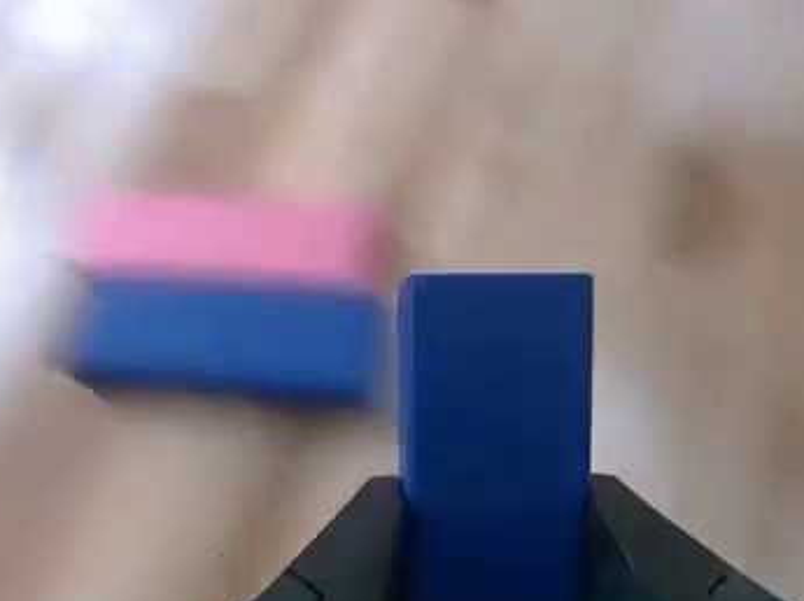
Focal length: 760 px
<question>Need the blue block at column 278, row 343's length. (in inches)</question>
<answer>2.8 inches</answer>
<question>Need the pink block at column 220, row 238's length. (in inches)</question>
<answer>2.9 inches</answer>
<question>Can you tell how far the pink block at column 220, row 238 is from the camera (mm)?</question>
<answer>179 millimetres</answer>
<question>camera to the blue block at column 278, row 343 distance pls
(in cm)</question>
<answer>16.5 centimetres</answer>
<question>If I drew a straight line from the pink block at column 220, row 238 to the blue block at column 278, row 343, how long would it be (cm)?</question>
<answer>3.3 centimetres</answer>
